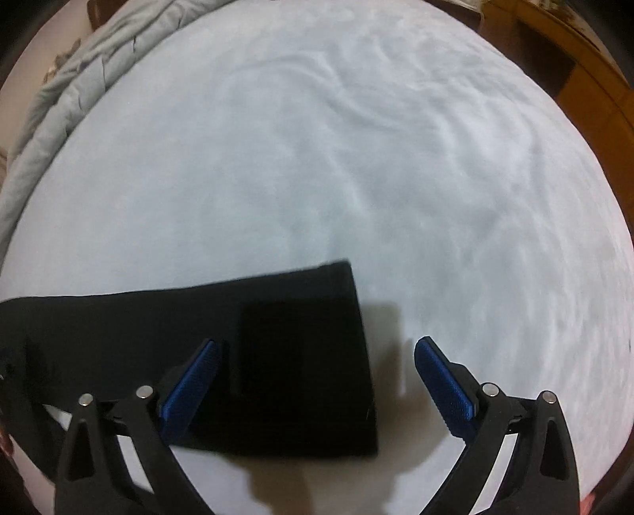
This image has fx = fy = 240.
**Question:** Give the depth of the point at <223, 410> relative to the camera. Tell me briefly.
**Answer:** That's 4.9 inches.

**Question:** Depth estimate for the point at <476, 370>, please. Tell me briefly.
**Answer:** Depth: 4.6 inches.

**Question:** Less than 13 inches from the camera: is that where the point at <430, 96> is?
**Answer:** Yes.

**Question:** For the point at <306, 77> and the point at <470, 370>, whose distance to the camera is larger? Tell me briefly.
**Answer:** the point at <306, 77>

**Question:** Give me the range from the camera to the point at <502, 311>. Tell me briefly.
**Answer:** 4.8 inches, roughly.

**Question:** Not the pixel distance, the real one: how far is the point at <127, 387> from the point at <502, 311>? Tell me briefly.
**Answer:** approx 10.9 inches

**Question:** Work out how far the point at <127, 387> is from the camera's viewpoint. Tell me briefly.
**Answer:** Approximately 5.2 inches.

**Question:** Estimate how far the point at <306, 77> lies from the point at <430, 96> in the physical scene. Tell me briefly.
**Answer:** Roughly 5.3 inches.

